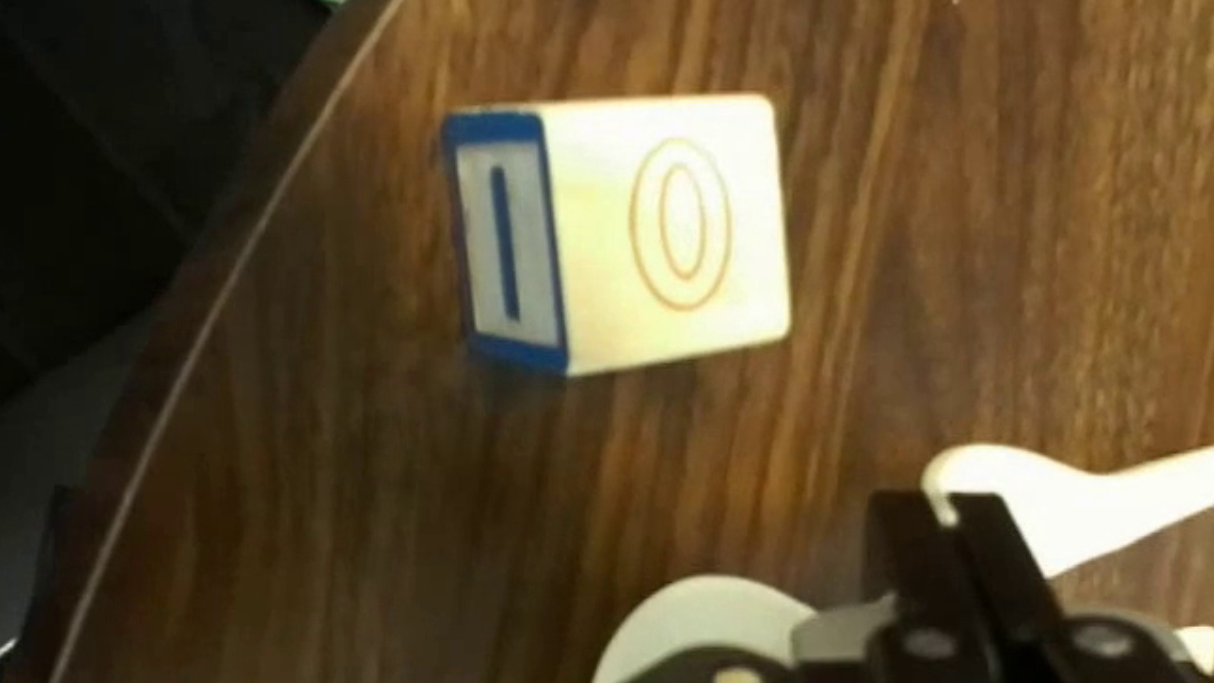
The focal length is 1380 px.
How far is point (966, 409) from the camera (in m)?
0.23
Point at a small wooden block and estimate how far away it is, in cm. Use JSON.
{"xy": [616, 190], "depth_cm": 15.7}
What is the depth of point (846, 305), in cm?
21.7
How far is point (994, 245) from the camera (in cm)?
23.5
